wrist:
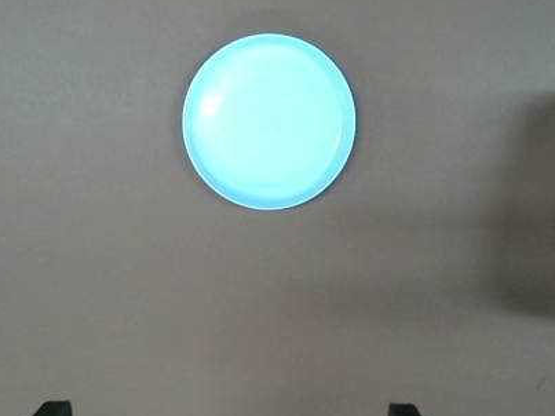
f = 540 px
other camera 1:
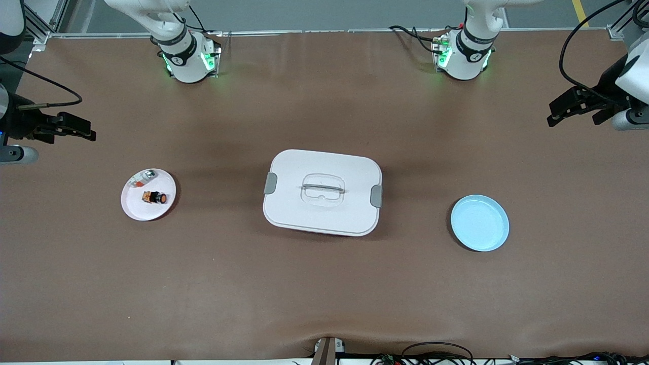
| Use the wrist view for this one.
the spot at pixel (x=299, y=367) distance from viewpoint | 0.628 meters |
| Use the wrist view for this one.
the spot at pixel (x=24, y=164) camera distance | 0.592 meters |
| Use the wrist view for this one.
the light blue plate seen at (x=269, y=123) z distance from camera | 0.588 meters |
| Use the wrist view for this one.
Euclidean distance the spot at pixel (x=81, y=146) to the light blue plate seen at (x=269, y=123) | 0.210 meters |
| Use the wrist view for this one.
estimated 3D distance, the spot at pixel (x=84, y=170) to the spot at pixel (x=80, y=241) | 0.082 meters |
